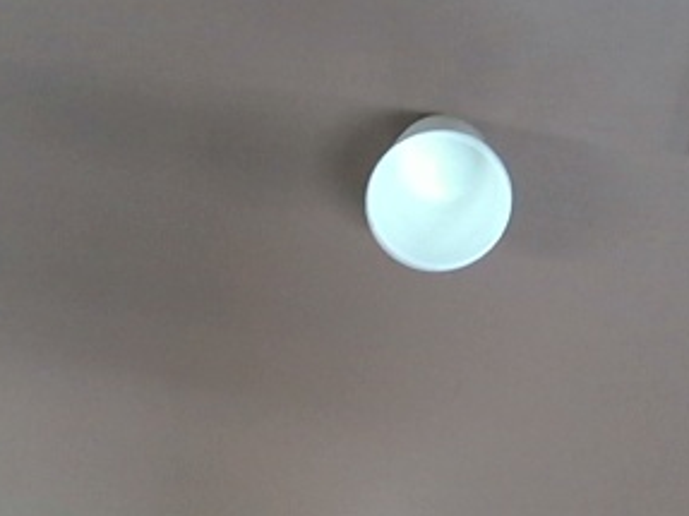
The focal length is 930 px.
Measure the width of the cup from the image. About 77 millimeters across.
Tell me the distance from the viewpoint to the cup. I'd say 506 millimeters.
